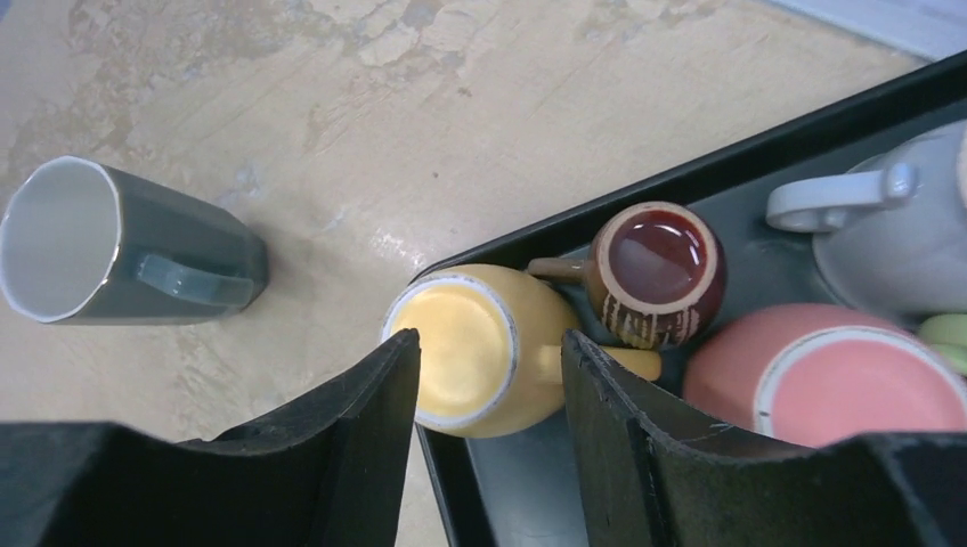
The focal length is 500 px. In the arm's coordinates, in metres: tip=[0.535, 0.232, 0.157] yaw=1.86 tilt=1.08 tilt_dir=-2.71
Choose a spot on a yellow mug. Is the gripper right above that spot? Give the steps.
Yellow mug: at (462, 331)
Spot straight below the gripper: (506, 373)
Gap right in the picture ≈ -0.016 m
Gap up in the picture ≈ 0.015 m
Picture right, in the arm's axes = (cos(yaw), sin(yaw)) = (cos(1.86), sin(1.86)) = (-0.285, 0.958)
Picture up, in the arm's axes = (-sin(yaw), cos(yaw)) = (-0.958, -0.285)
Move = gap right × picture right + gap up × picture up = -0.016 × (-0.285, 0.958) + 0.015 × (-0.958, -0.285) = (-0.010, -0.020) m
Goal = tip + move = (0.535, 0.232) + (-0.010, -0.020) = (0.525, 0.212) m
Length of the move = √((-0.010)² + (-0.020)²) = 0.022 m
Lined up (within 0.02 m)? 0.022 ≥ 0.02, so no
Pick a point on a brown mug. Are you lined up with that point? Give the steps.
Brown mug: at (661, 268)
Spot straight below the gripper: (506, 373)
Gap right in the picture ≈ 0.055 m
Gap up in the picture ≈ 0.038 m
Picture right, in the arm's axes = (cos(yaw), sin(yaw)) = (cos(1.86), sin(1.86)) = (-0.285, 0.958)
Picture up, in the arm's axes = (-sin(yaw), cos(yaw)) = (-0.958, -0.285)
Move = gap right × picture right + gap up × picture up = 0.055 × (-0.285, 0.958) + 0.038 × (-0.958, -0.285) = (-0.052, 0.042) m
Goal = tip + move = (0.535, 0.232) + (-0.052, 0.042) = (0.483, 0.274) m
Length of the move = √((-0.052)² + 0.042²) = 0.067 m
Lined up (within 0.02 m)? 0.067 ≥ 0.02, so no
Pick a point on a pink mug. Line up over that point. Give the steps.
Pink mug: at (821, 382)
Spot straight below the gripper: (506, 373)
Gap right in the picture ≈ 0.097 m
Gap up in the picture ≈ -0.005 m
Picture right, in the arm's axes = (cos(yaw), sin(yaw)) = (cos(1.86), sin(1.86)) = (-0.285, 0.958)
Picture up, in the arm's axes = (-sin(yaw), cos(yaw)) = (-0.958, -0.285)
Move = gap right × picture right + gap up × picture up = 0.097 × (-0.285, 0.958) + (-0.005) × (-0.958, -0.285) = (-0.023, 0.094) m
Goal = tip + move = (0.535, 0.232) + (-0.023, 0.094) = (0.512, 0.326) m
Length of the move = √((-0.023)² + 0.094²) = 0.097 m
Lined up already (within 0.02 m)? 0.097 ≥ 0.02, so no
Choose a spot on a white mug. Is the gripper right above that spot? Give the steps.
White mug: at (901, 228)
Spot straight below the gripper: (506, 373)
Gap right in the picture ≈ 0.144 m
Gap up in the picture ≈ 0.053 m
Picture right, in the arm's axes = (cos(yaw), sin(yaw)) = (cos(1.86), sin(1.86)) = (-0.285, 0.958)
Picture up, in the arm's axes = (-sin(yaw), cos(yaw)) = (-0.958, -0.285)
Move = gap right × picture right + gap up × picture up = 0.144 × (-0.285, 0.958) + 0.053 × (-0.958, -0.285) = (-0.092, 0.123) m
Goal = tip + move = (0.535, 0.232) + (-0.092, 0.123) = (0.443, 0.355) m
Length of the move = √((-0.092)² + 0.123²) = 0.154 m
Lined up (within 0.02 m)? 0.154 ≥ 0.02, so no
